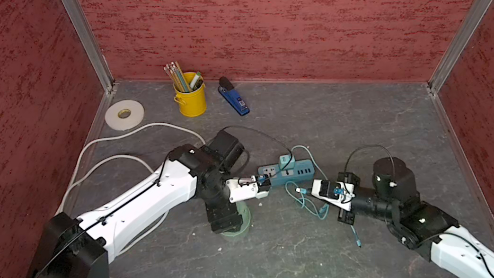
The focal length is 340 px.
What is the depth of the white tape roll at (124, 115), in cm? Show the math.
Opposite edges: (104, 115), (144, 115)
True span ≈ 13.4 cm
Span in pixels = 144 - 104 = 40 px
Distance from the camera = focal length × true span / span in pixels = 340 × 13.4 / 40 = 113.9 cm
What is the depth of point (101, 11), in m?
1.044
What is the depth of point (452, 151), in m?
1.070
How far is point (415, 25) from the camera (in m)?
1.079
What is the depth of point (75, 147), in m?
1.056
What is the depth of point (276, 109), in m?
1.159
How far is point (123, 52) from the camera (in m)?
1.172
